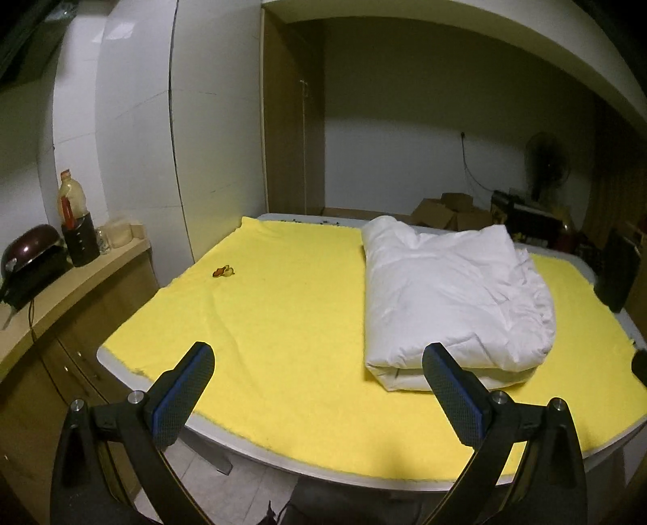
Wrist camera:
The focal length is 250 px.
Range to the surface at 265,134? Measure in centimeters.
Answer: 96.5
Measured from the camera, is the surface at 453,431 farther than the surface at 487,196? Reply YES or NO.
Answer: NO.
Is the surface at 490,221 nearer the camera than the surface at 498,277, or is it the reverse?
Answer: surface at 498,277
By how much does the camera's distance to the surface at 335,145 exceed its distance to the surface at 193,284? Measure in centimeters.
Answer: 143.7
Please estimate how far the surface at 335,145 lies from the surface at 498,277. Measure in centimeters.
Answer: 198.9
how far is the surface at 265,134 from the surface at 193,284 in real life
Measure in centimeters.
Answer: 78.5
